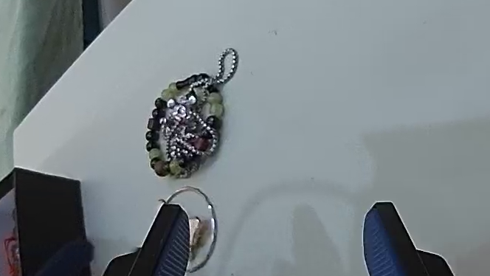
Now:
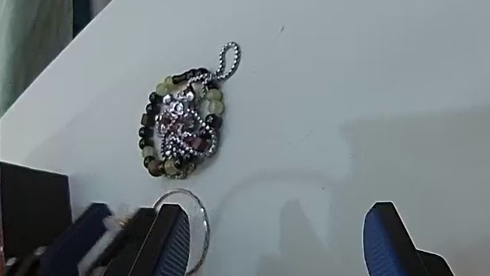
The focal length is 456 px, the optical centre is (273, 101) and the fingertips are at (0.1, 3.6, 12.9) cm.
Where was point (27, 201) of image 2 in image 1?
[42, 206]
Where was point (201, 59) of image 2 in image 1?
[202, 65]
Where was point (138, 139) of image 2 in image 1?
[145, 143]
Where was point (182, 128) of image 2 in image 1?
[185, 130]
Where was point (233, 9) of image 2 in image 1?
[232, 17]
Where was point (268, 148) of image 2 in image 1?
[272, 151]
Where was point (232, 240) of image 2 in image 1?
[238, 240]
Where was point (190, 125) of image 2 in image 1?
[193, 126]
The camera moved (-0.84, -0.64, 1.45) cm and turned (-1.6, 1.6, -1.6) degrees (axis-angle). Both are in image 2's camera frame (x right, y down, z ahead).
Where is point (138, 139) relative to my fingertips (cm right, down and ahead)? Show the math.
Match in image 1: (145, 143)
Lens distortion: small
Corrected for the turn = (145, 143) rotated by (1.6, -1.6, 1.6) degrees = (130, 127)
Shift in y = 127 - 139 = -12 px
Pixels from centre = 127 - 101 = 26 px
Depth = (focal length × move down - pixels from centre × move ahead) / shift = (456 × (-0.64) - 26 × 1.45) / (-12) = (-291.84 - 37.7) / (-12) = -329.54 / (-12) = 27.5 cm
Right of the camera ≈ -8.4 cm
Down from the camera ≈ 2.4 cm
Offset = (right, down, depth) - fingertips = (-8.4, 2.4, 27.5) - (0.1, 3.6, 12.9) = (-8.5, -1.2, 14.6) cm
Would closing now pinch that exact spot? no
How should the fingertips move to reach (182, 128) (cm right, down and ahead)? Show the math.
Match in image 1: (185, 130)
Lens distortion: small
Corrected for the turn = (185, 130) rotated by (1.6, -1.6, 1.6) degrees = (171, 115)
Shift in y = 115 - 128 = -13 px
Pixels from centre = 115 - 101 = 14 px
Depth = (focal length × move down - pixels from centre × move ahead) / shift = (456 × (-0.64) - 14 × 1.45) / (-13) = (-291.84 - 20.3) / (-13) = -312.14 / (-13) = 24.0 cm
Right of the camera = (x - centre x) × depth / focal length = (182 - 273) × 24.0 / 456 = -4.8 cm
Down from the camera = (y - centre y) × depth / focal length = (128 - 101) × 24.0 / 456 = 1.4 cm
Offset = (right, down, depth) - fingertips = (-4.8, 1.4, 24.0) - (0.1, 3.6, 12.9) = (-4.9, -2.2, 11.1) cm
Would closing now pinch that exact spot? no
